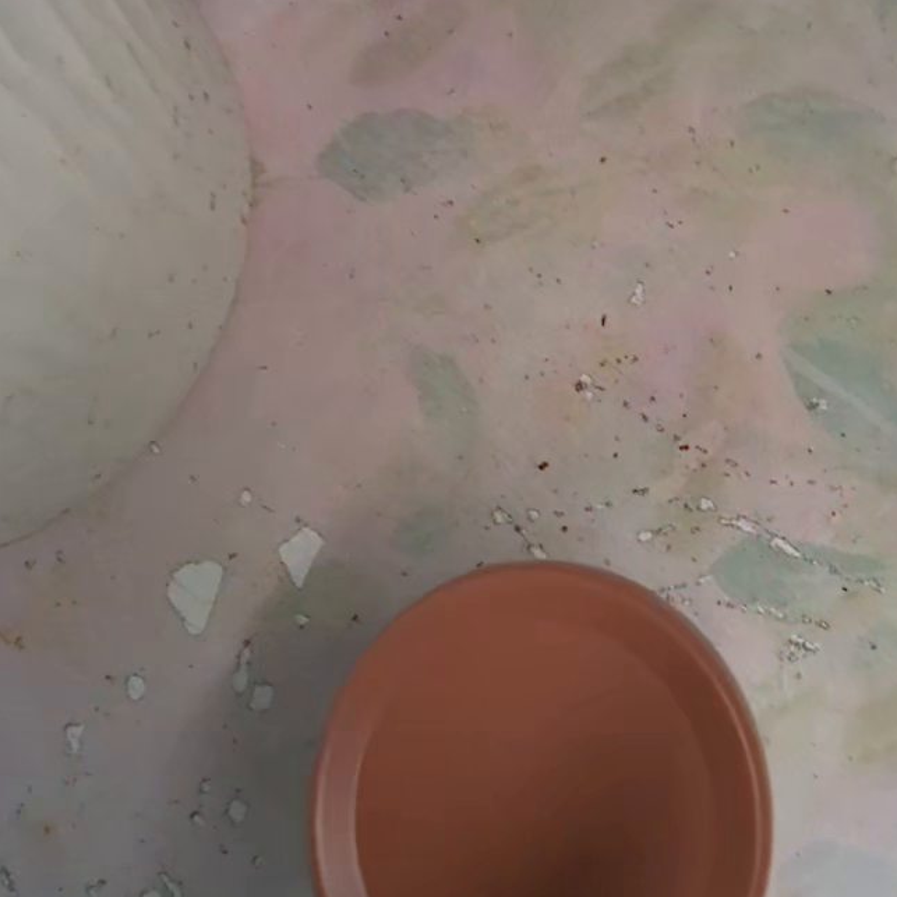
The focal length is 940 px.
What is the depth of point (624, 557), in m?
0.274
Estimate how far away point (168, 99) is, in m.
0.250
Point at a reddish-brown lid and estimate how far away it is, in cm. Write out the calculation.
Position in the image: (537, 790)
Edges: (311, 826), (769, 826)
Apparent size = 769 - 311 = 458 px
Real size ≈ 8.2 cm
Depth = focal length × real size / apparent size = 940 × 8.2 / 458 = 16.8 cm
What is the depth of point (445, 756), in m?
0.172
